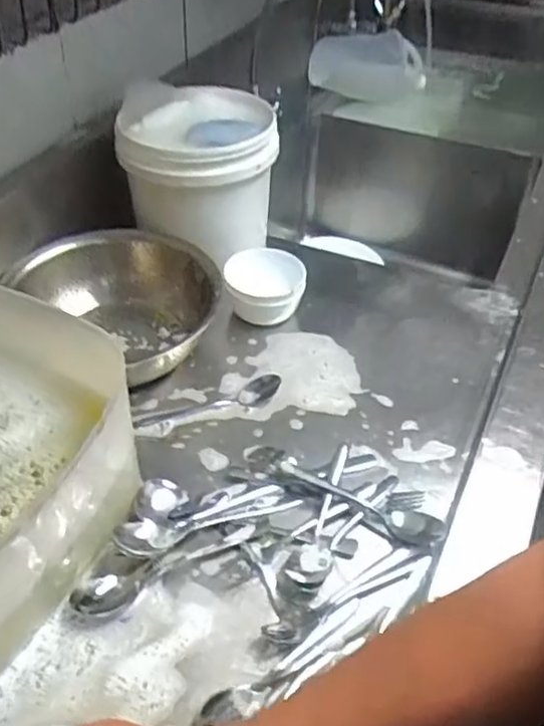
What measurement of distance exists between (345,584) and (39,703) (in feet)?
0.922

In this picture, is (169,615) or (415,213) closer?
(169,615)

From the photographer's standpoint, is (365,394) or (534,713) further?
(365,394)

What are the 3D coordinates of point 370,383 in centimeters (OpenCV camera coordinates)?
(12.3, 2.5, 85.0)

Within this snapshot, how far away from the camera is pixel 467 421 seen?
0.803 metres

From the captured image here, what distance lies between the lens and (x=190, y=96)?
102.8cm

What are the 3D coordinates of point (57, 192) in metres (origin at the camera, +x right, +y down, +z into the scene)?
(-0.298, -0.237, 0.944)

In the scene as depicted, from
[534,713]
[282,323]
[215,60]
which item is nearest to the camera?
[534,713]

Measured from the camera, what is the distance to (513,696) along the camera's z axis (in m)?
0.370

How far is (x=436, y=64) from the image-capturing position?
5.727 feet

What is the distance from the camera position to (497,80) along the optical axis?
1.769 meters

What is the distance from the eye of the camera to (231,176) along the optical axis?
891 mm

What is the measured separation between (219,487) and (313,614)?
0.175m

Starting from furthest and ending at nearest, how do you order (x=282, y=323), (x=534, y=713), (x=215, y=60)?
1. (x=215, y=60)
2. (x=282, y=323)
3. (x=534, y=713)

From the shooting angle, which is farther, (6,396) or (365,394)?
(365,394)

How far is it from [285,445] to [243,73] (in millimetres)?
773

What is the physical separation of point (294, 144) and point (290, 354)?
72.3cm

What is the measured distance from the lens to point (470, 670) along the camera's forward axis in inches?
14.84

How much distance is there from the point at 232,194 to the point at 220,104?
185 millimetres

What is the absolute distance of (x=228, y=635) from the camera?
1.976 feet

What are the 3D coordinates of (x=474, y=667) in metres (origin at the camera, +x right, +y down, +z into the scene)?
(0.112, 0.169, 0.377)

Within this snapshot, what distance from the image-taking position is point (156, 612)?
2.009 feet

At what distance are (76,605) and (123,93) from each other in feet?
2.340
